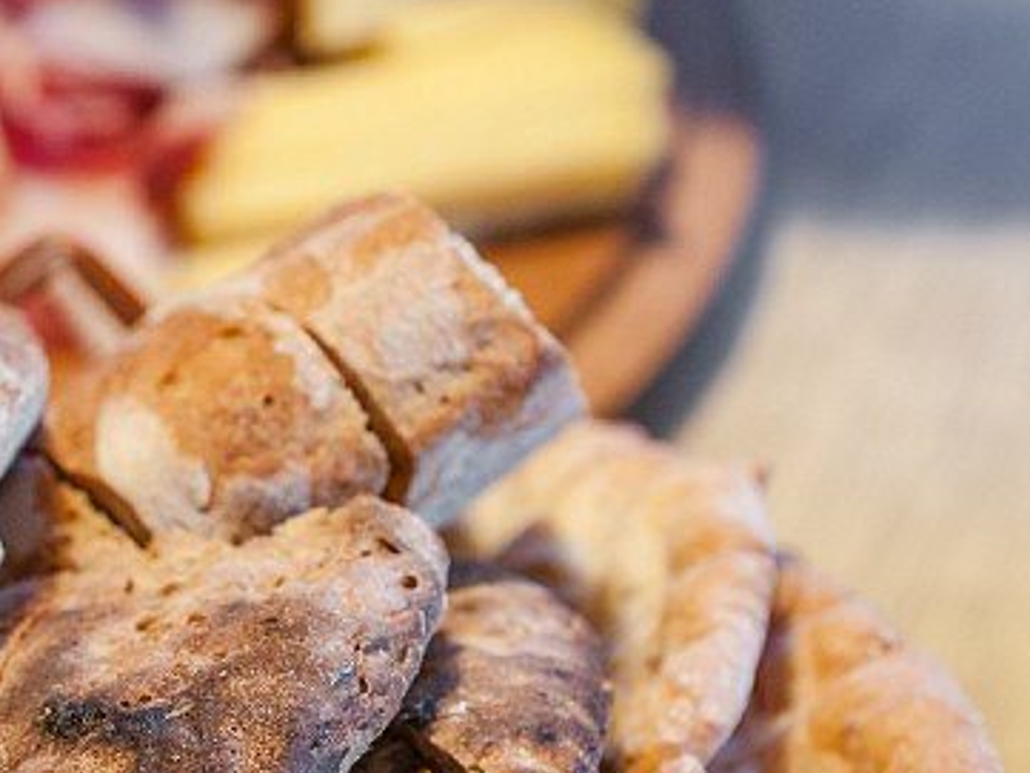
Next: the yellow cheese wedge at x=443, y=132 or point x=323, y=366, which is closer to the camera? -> point x=323, y=366
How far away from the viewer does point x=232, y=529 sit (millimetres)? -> 544
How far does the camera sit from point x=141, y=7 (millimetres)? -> 750
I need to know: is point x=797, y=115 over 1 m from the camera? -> Nope
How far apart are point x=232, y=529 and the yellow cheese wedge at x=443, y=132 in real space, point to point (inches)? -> 7.6
